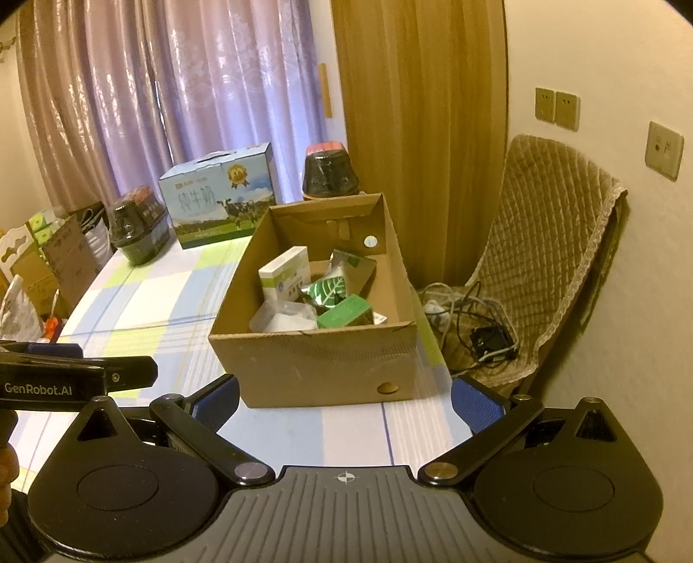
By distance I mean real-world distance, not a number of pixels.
Between point (389, 137) and point (534, 325), the distance is 63.8 cm.
The distance from the camera to point (83, 215) is 130.8 cm.
The camera depth at point (534, 325) is 74.2 cm.
Looking through the camera, point (389, 137) is about 81.0 cm away.
The camera's distance to point (155, 129) comes out to 128.9 cm.
Measured from the camera, point (509, 61) is 66.8 cm away.
Straight-line distance, point (155, 129) to point (83, 215): 61.6 cm.
